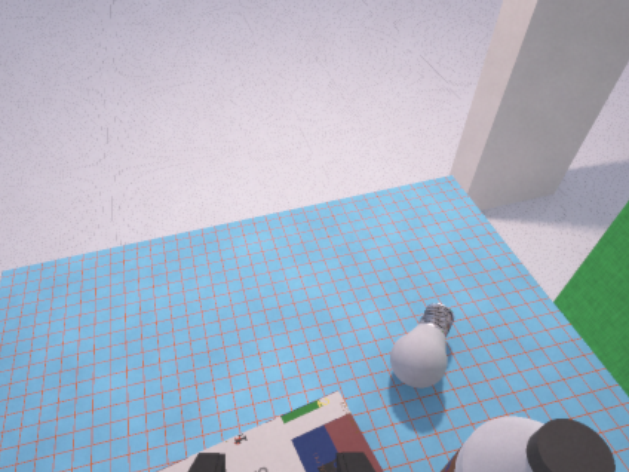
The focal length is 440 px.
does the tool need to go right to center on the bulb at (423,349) Yes
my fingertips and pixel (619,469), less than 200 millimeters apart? No
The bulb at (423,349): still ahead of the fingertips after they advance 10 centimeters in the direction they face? Yes
